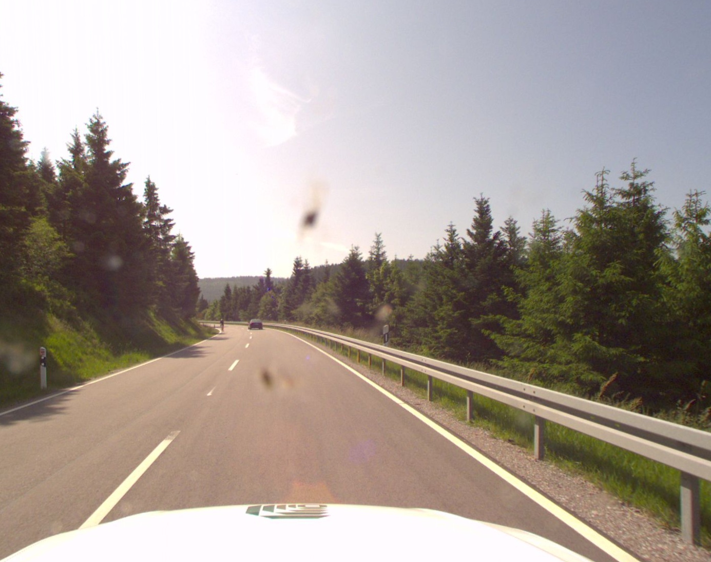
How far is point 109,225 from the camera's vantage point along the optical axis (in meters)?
28.5

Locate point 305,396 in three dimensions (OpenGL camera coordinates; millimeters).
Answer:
(-1033, -2226, -9562)

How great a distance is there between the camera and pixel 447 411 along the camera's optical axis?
8333mm

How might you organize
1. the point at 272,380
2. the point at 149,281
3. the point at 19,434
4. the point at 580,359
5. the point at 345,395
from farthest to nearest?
the point at 149,281
the point at 580,359
the point at 272,380
the point at 345,395
the point at 19,434

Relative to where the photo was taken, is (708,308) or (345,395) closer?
(345,395)

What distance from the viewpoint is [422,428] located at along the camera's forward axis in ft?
22.5

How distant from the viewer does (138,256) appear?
30.9 metres

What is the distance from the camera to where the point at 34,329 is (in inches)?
673

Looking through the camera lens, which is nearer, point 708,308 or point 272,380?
point 272,380

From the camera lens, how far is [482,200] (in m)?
29.1

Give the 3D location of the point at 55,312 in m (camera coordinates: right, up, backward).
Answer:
(-13.48, -1.33, -20.43)

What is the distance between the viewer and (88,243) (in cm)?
2785

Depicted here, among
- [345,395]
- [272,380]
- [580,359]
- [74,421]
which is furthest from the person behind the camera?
[580,359]

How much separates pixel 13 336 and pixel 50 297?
863 cm

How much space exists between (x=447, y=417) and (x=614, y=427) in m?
3.47

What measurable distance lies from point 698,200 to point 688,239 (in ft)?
3.77

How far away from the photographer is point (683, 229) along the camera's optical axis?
54.6 ft

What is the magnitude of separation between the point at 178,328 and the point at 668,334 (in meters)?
36.7

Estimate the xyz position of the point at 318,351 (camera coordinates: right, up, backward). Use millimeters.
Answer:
(-1836, -3183, -22548)

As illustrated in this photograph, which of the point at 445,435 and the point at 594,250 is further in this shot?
the point at 594,250

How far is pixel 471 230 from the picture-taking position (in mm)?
29347

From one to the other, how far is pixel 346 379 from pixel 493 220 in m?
17.7

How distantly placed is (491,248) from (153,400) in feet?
73.5
